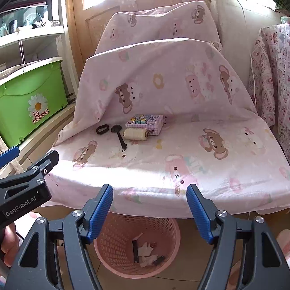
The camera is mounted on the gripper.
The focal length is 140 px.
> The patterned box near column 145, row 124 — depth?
approximately 280 millimeters
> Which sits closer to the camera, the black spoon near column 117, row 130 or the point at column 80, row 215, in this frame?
the point at column 80, row 215
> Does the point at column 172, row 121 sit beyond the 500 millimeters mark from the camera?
no
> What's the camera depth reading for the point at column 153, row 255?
approximately 399 millimeters
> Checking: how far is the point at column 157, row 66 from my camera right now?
approximately 261 millimeters
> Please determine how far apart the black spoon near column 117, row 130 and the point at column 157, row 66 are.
approximately 178 millimeters
